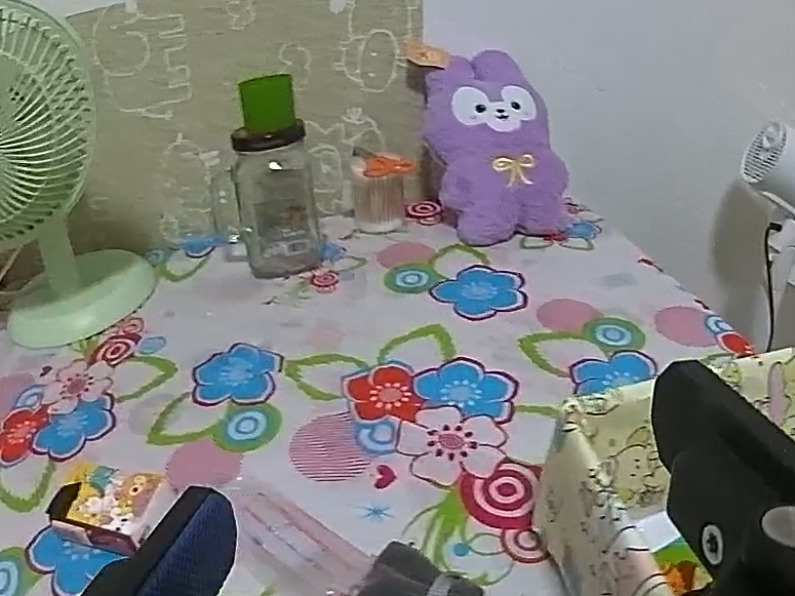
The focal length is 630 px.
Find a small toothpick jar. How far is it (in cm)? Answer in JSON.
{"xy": [378, 202], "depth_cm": 65.1}
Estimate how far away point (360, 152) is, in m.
0.682
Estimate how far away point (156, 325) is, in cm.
51.2
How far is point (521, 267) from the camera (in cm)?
59.4
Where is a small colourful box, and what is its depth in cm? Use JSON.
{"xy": [108, 503], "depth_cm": 30.6}
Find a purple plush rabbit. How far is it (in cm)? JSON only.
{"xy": [497, 150], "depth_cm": 61.9}
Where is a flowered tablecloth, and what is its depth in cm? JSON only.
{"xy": [303, 374], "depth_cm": 45.2}
